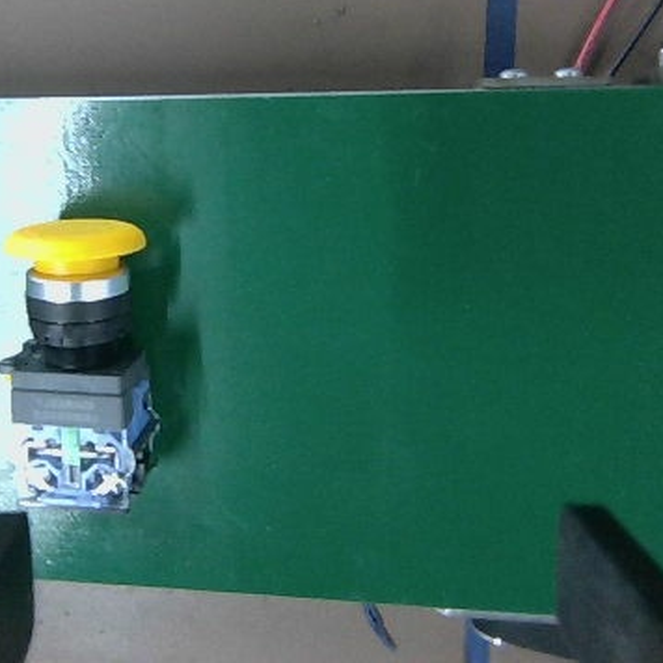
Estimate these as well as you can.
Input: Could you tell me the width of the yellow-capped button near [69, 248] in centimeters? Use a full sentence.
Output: The span of the yellow-capped button near [69, 248] from edge to edge is 1.8cm.
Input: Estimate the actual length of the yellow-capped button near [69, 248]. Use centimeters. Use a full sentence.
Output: At its longest, the yellow-capped button near [69, 248] measures roughly 3.8cm.
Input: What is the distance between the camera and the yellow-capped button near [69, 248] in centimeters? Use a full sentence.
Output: The estimated depth of the yellow-capped button near [69, 248] from the camera is 24.1cm.
